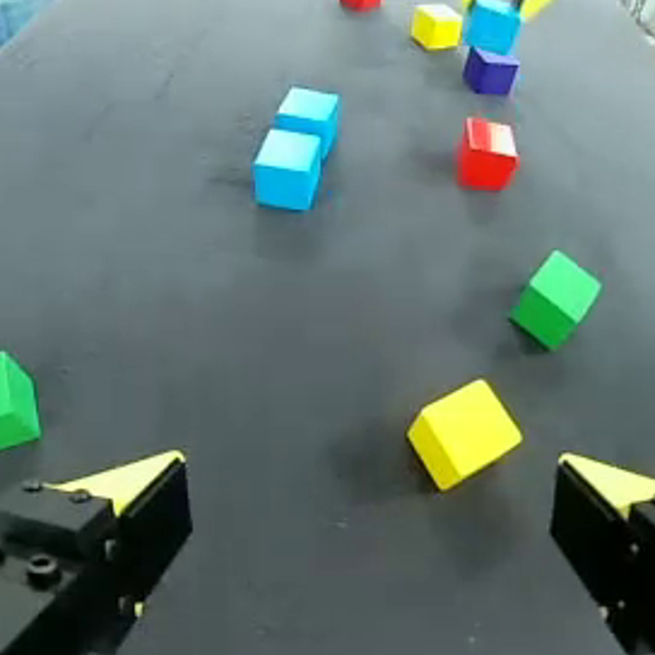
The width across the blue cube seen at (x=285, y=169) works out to 4 centimeters.
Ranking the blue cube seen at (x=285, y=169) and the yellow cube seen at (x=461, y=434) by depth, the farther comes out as the blue cube.
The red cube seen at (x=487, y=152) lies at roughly 28 centimeters from the camera.
